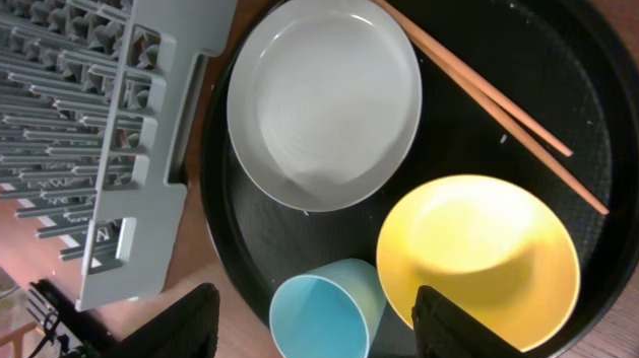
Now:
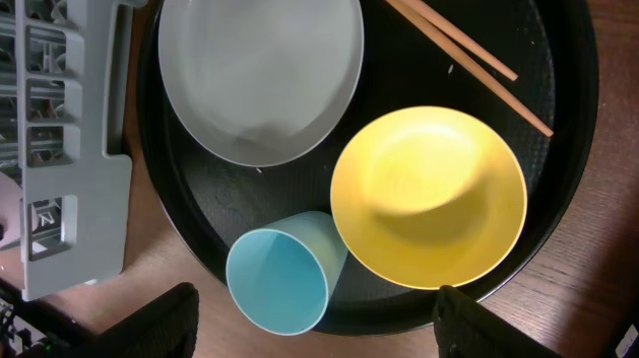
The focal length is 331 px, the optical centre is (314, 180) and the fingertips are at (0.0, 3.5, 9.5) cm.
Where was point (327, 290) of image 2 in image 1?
[368, 341]
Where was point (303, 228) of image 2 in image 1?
[349, 278]
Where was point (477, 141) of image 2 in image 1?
[527, 212]
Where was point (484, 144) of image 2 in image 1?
[534, 216]
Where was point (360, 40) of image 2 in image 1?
[417, 103]
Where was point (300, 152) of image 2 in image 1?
[349, 202]
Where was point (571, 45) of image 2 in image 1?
[630, 129]
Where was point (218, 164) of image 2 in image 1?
[268, 203]
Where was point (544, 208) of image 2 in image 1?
[597, 286]
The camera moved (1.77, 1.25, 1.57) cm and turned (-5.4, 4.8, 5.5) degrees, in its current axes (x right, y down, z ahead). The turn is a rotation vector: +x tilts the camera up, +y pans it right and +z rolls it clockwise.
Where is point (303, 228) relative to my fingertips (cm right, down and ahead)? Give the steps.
Match in image 1: (349, 278)
Lens distortion: small
Corrected for the turn = (349, 278) rotated by (5.4, -4.8, -5.5) degrees = (328, 242)
Disparity in x = 328 − 303 = 25 px
Pixels from centre = 328 − 314 = 14 px
Depth = (focal length × move right − pixels from centre × move ahead) / disparity = (331 × 1.77 − 14 × 1.57) / 25 = (585.87 − 21.98) / 25 = 563.89 / 25 = 22.6 cm
Right of the camera = (x − centre x) × depth / focal length = (303 − 314) × 22.6 / 331 = -0.8 cm
Down from the camera = (y − centre y) × depth / focal length = (228 − 180) × 22.6 / 331 = 3.3 cm
From the fingertips = (right, down, depth) − fingertips = (-0.8, 3.3, 22.6) − (0.0, 3.5, 9.5) = (-0.8, -0.2, 13.1) cm
Between the fingers? no
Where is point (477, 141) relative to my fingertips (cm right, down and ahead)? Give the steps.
Match in image 1: (527, 212)
Lens distortion: small
Corrected for the turn = (527, 212) rotated by (5.4, -4.8, -5.5) degrees = (490, 162)
Disparity in y = 162 − 141 = 21 px
Pixels from centre = 162 − 180 = -18 px
Depth = (focal length × move down − pixels from centre × move ahead) / disparity = (331 × 1.25 − (-18) × 1.57) / 21 = (413.75 − (-28.26)) / 21 = 442.01 / 21 = 21.0 cm
Right of the camera ≈ 10.5 cm
Down from the camera ≈ -2.5 cm
From the fingertips = (right, down, depth) − fingertips = (10.5, -2.5, 21.0) − (0.0, 3.5, 9.5) = (10.5, -6.0, 11.5) cm
Between the fingers? no
